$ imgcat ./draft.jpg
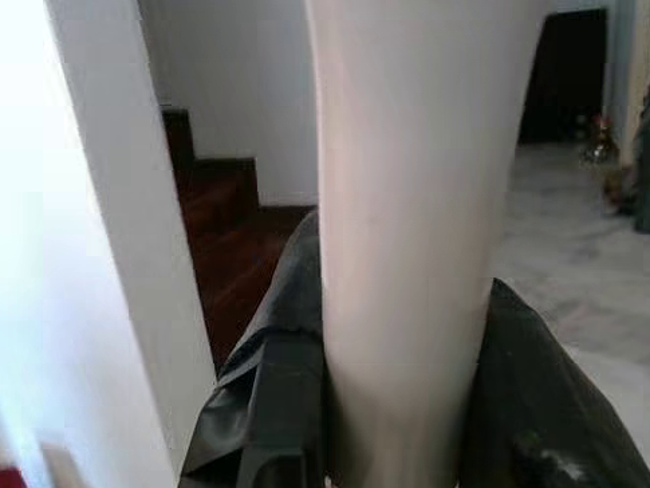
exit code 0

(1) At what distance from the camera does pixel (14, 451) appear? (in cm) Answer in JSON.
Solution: {"result_cm": 98.3}
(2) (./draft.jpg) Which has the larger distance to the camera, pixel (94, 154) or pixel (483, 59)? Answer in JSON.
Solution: {"result": "pixel (94, 154)"}
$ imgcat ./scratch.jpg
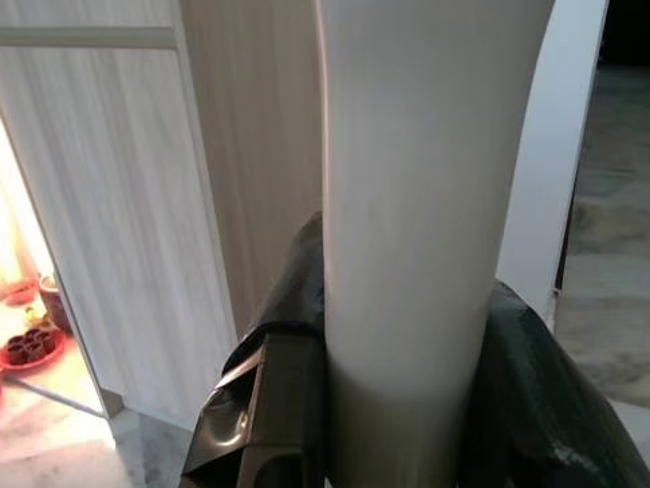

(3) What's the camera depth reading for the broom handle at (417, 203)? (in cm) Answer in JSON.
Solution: {"result_cm": 5.8}
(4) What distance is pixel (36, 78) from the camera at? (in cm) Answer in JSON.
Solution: {"result_cm": 79.1}
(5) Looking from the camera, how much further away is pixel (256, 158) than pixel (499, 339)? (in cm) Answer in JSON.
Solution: {"result_cm": 76.5}
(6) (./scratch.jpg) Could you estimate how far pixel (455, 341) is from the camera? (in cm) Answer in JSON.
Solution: {"result_cm": 6.4}
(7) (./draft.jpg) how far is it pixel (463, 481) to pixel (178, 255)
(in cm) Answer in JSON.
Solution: {"result_cm": 77.6}
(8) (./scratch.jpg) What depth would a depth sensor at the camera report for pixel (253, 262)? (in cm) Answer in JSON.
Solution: {"result_cm": 87.3}
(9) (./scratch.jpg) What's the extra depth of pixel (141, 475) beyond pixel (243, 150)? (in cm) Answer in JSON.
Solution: {"result_cm": 25.8}
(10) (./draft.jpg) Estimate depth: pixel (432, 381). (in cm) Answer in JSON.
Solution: {"result_cm": 6.4}
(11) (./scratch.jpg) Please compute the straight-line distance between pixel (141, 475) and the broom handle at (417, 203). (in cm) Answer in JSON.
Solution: {"result_cm": 115.4}
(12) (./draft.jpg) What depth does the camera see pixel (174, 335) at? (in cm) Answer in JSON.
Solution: {"result_cm": 81.6}
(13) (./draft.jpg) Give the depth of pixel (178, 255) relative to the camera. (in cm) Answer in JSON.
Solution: {"result_cm": 81.5}
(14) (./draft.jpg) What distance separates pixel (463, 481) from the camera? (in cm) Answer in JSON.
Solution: {"result_cm": 7.5}
